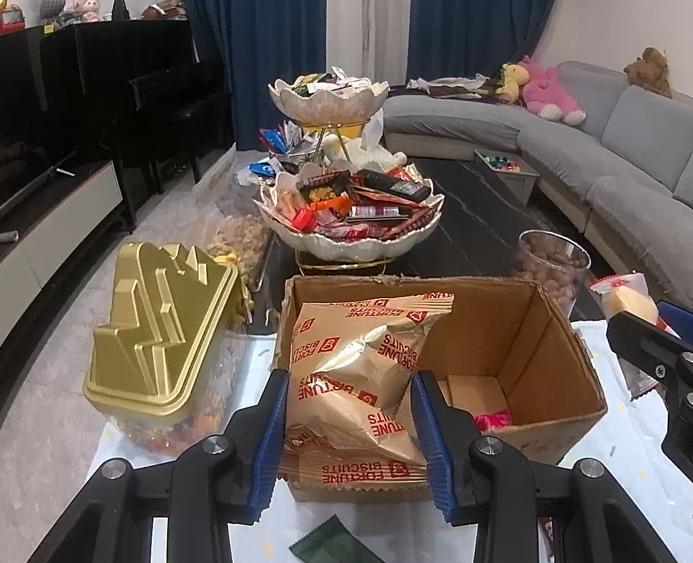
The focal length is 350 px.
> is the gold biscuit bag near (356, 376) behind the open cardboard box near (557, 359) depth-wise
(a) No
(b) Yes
a
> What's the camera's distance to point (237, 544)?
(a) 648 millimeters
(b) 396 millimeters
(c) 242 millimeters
c
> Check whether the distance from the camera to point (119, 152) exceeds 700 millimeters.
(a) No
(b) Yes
b
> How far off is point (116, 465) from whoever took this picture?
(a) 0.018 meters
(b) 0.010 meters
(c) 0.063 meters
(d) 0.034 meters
c
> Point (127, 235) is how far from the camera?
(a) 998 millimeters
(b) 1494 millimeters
b
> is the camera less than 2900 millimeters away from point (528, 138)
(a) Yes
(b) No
a
